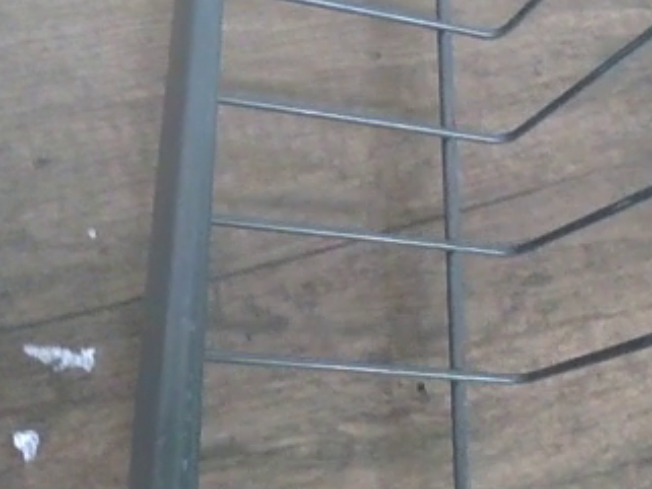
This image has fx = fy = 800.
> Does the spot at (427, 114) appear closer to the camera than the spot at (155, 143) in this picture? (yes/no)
No.
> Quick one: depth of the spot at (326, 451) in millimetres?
180 millimeters from the camera.
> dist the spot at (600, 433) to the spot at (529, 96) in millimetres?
approx 96 millimeters
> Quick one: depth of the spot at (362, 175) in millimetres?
Somewhere near 207 millimeters.
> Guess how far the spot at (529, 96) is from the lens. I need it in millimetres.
Depth: 235 millimeters.
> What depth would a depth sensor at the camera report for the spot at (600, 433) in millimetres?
Its depth is about 206 millimeters.
